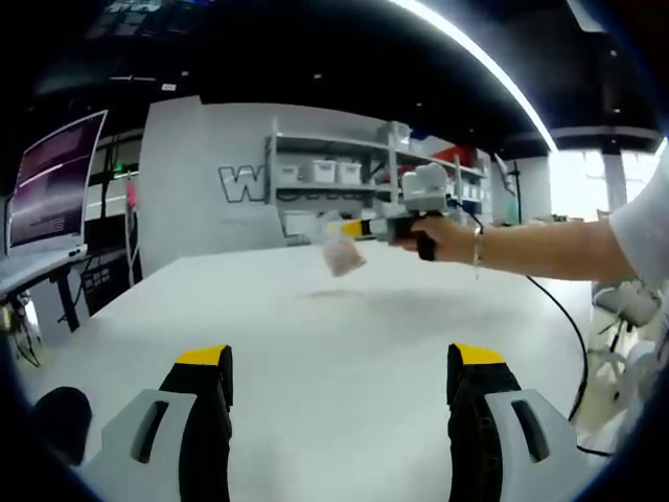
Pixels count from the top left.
the point at column 528, row 269 camera depth = 0.22 meters
the point at column 371, row 163 distance to camera = 3.35 meters
the point at column 354, row 200 distance to camera = 3.33 meters
